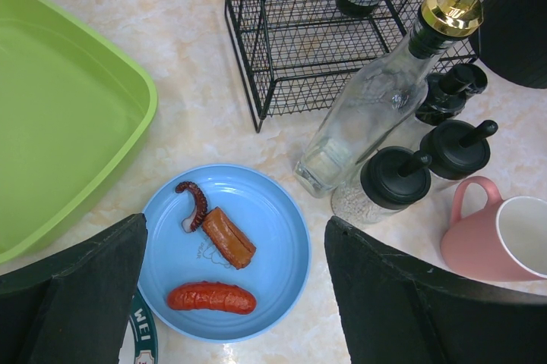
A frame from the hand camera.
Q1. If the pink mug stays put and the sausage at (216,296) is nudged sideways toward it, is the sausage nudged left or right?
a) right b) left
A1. a

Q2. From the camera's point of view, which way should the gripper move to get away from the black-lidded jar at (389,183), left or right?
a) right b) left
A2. b

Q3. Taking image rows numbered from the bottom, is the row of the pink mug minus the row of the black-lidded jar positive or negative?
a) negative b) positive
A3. a

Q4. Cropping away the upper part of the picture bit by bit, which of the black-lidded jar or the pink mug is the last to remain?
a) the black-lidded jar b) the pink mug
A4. b

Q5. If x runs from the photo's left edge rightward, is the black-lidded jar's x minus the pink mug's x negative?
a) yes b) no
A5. a

